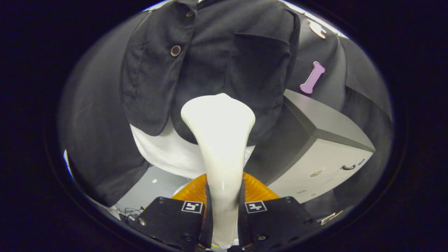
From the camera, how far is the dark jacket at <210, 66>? about 14.6 cm
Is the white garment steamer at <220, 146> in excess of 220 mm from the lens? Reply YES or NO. NO
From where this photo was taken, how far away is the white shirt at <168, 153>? about 25.3 cm
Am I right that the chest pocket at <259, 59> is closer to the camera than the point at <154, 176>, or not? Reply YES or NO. YES
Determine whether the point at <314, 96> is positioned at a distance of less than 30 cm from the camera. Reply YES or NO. NO
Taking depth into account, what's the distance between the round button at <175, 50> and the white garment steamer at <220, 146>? about 18.3 cm
